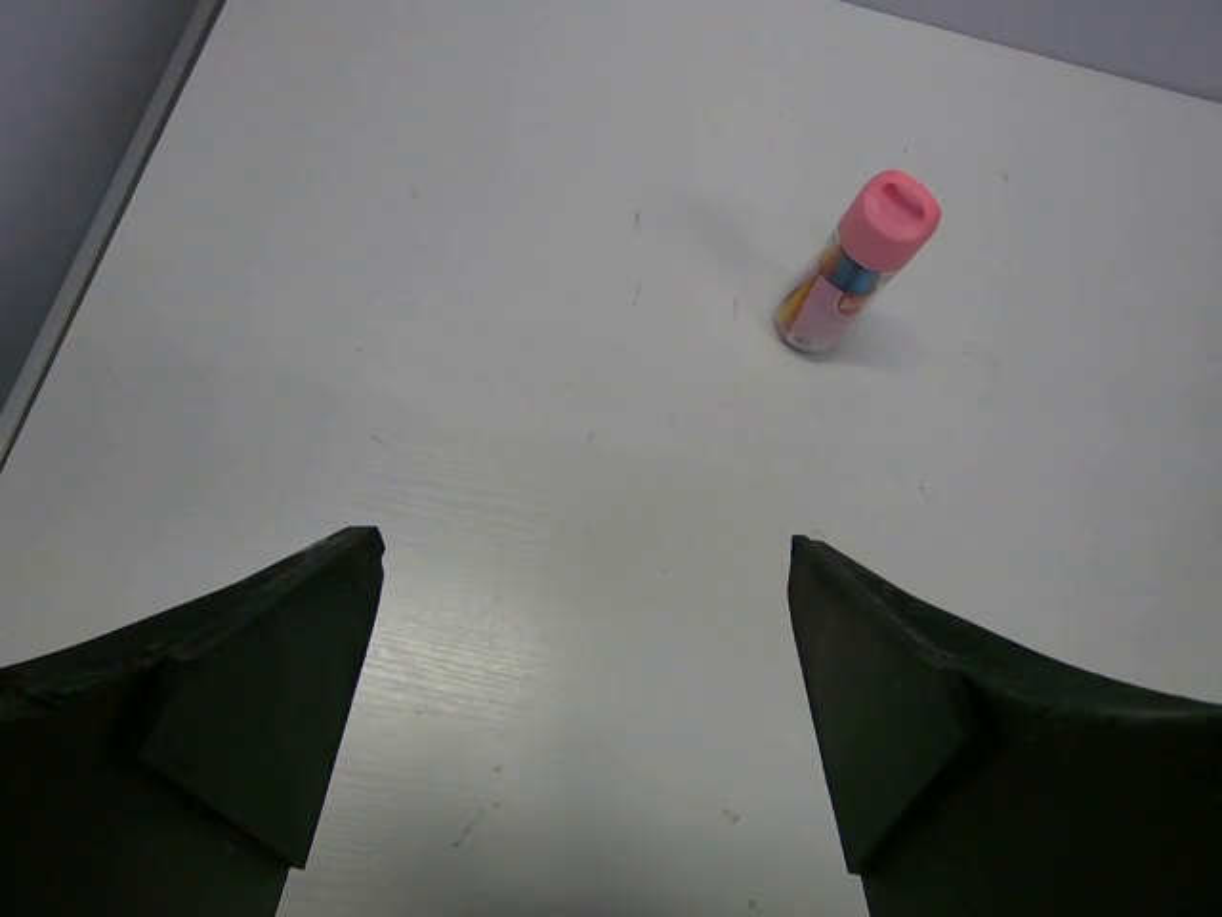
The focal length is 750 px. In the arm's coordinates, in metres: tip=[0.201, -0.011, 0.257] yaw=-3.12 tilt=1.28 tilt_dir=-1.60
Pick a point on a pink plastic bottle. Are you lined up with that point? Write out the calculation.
Pink plastic bottle: pixel (892, 218)
Going straight down, the gripper lands at: (508, 684)
Gap right in the picture ≈ 0.167 m
Gap up in the picture ≈ 0.211 m
Picture right, in the arm's axes = (cos(yaw), sin(yaw)) = (cos(-3.12), sin(-3.12)) = (-1.000, -0.022)
Picture up, in the arm's axes = (-sin(yaw), cos(yaw)) = (0.022, -1.000)
Move = gap right × picture right + gap up × picture up = 0.167 × (-1.000, -0.022) + 0.211 × (0.022, -1.000) = (-0.162, -0.215) m
Goal = tip + move = (0.201, -0.011) + (-0.162, -0.215) = (0.039, -0.226) m
Length of the move = √((-0.162)² + (-0.215)²) = 0.269 m
Lined up (within 0.02 m)? 0.269 ≥ 0.02, so no
